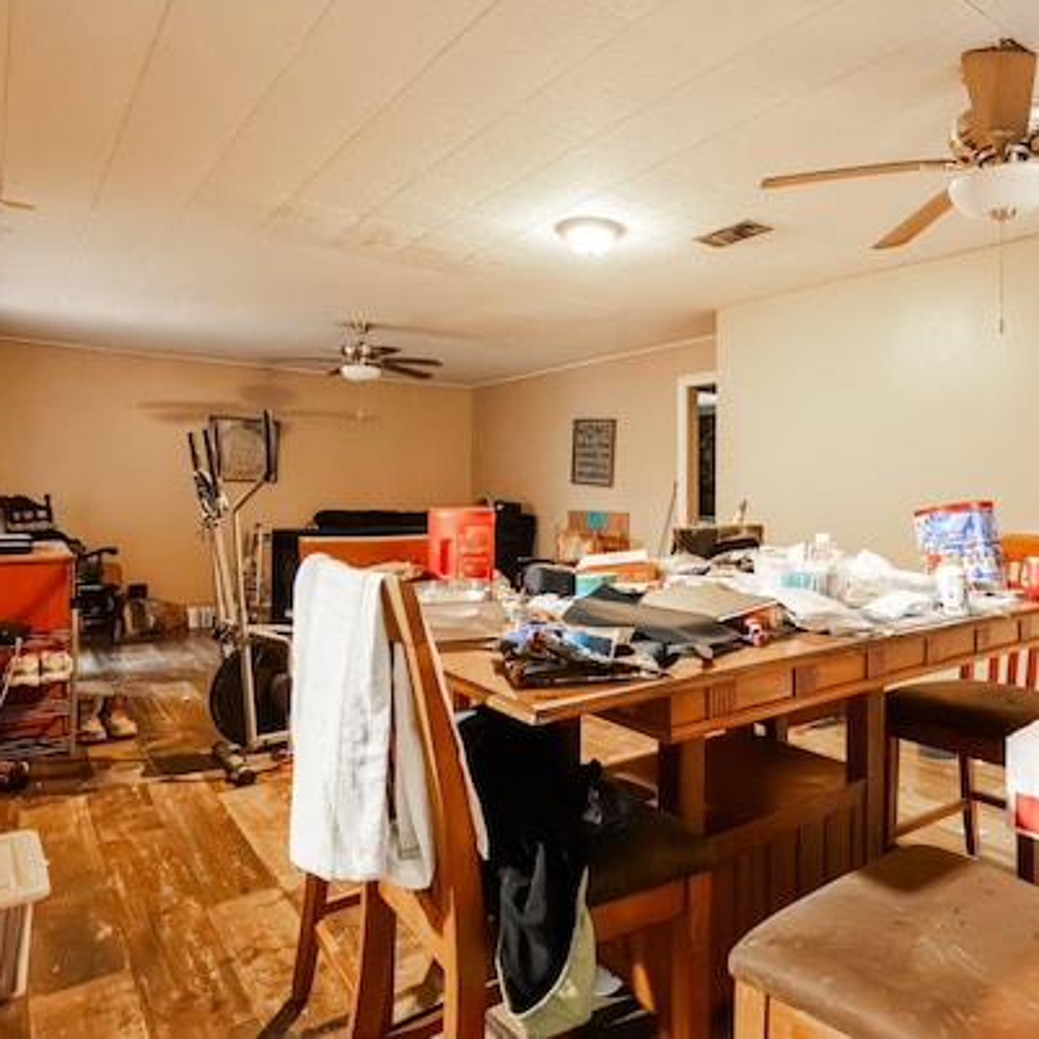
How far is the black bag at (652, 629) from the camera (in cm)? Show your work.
Edge pixels: (567, 606), (739, 646)
True span ~ 33.4 cm
Span in pixels = sqrt((739 - 567)**2 + (646 - 606)**2) = 177 px
Focal length ~ 770 px
Distance from the camera = focal length * true span / span in pixels = 770 * 33.4 / 177 = 145.3 cm
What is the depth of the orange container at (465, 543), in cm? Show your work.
Edge pixels: (461, 507), (461, 580)
True span ~ 18.8 cm
Span in pixels = 580 - 507 = 73 px
Distance from the camera = focal length * true span / span in pixels = 770 * 18.8 / 73 = 198.3 cm
